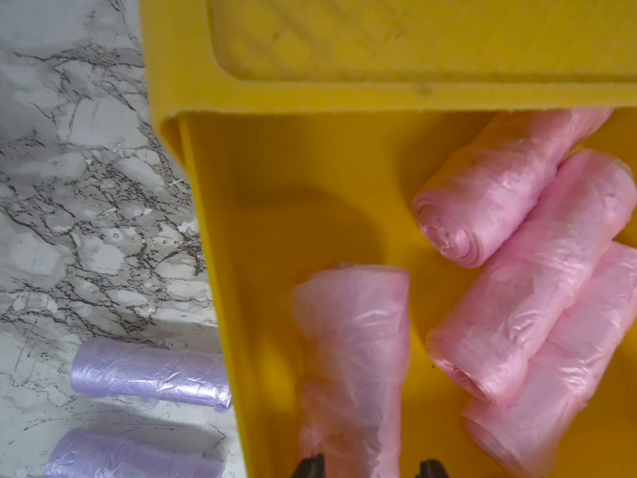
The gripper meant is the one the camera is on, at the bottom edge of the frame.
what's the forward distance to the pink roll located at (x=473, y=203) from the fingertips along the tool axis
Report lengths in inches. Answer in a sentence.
Along the gripper's pointing direction, the pink roll located at (x=473, y=203) lies ahead of the fingertips by 2.4 in.

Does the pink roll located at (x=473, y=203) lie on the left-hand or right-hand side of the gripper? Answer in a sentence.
Relative to my fingers, the pink roll located at (x=473, y=203) is on my right.

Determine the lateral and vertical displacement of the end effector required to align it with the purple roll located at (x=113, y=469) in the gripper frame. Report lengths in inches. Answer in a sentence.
In the tool frame, pointing the fingers straight at the purple roll located at (x=113, y=469) calls for a shift of 6.4 in left and 4.4 in down.

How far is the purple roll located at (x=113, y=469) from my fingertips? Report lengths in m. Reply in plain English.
Straight-line range from the fingertips to the purple roll located at (x=113, y=469): 0.215 m.

